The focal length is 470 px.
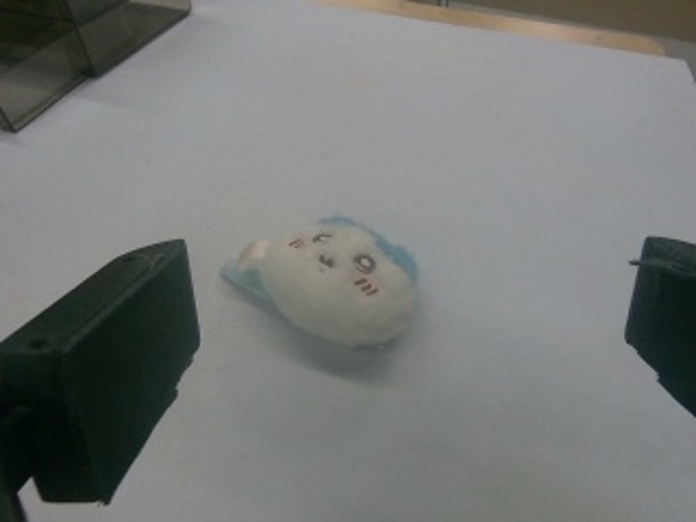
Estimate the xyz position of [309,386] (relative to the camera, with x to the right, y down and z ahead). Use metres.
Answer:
(-0.014, 0.047, 0.180)

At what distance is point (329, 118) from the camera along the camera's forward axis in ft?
1.011

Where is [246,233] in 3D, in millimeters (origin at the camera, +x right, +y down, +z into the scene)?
(-49, -13, 234)

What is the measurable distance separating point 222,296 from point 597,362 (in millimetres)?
159

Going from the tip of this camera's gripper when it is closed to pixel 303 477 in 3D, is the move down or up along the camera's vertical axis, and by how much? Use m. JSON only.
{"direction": "down", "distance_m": 0.065}

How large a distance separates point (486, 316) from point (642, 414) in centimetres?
6.9

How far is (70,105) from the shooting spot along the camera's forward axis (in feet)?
1.034

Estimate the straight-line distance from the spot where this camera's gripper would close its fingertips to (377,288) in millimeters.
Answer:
63

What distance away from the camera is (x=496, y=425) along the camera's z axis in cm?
16.9

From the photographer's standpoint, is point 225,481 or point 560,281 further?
point 560,281

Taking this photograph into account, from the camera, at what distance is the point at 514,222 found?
24.2 cm

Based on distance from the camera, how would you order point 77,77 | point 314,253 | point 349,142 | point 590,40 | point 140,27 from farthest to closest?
1. point 590,40
2. point 140,27
3. point 77,77
4. point 349,142
5. point 314,253

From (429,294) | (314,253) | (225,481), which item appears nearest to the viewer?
(225,481)

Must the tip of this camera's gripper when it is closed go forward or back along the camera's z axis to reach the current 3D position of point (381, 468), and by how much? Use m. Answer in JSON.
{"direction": "forward", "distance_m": 0.047}

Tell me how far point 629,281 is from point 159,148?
0.864 ft

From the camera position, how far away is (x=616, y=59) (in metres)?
0.378

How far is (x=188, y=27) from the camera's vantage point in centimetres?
40.5

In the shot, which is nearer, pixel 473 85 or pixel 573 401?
pixel 573 401

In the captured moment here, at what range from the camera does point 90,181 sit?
0.858ft

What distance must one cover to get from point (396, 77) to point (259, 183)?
0.505 ft

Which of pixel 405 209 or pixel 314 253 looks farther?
pixel 405 209

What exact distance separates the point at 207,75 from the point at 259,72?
0.037m

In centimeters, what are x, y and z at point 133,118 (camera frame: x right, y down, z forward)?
(-13.4, -9.0, 30.6)

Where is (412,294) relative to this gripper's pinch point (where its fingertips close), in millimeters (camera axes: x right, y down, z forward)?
(9, 6, 68)

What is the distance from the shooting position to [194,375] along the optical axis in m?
0.182

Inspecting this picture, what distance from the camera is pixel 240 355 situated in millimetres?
188

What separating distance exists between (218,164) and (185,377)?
0.135m
